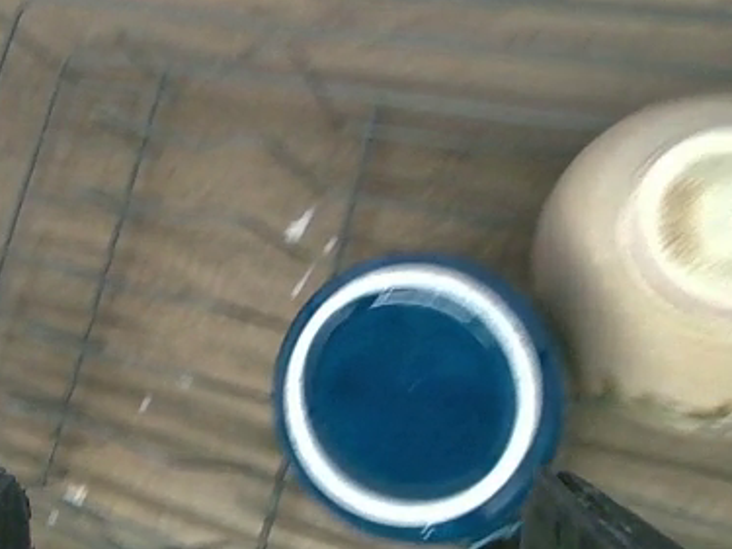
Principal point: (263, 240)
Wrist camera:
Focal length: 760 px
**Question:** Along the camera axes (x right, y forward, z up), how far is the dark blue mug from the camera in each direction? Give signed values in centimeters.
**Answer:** (4.3, 21.4, -3.6)

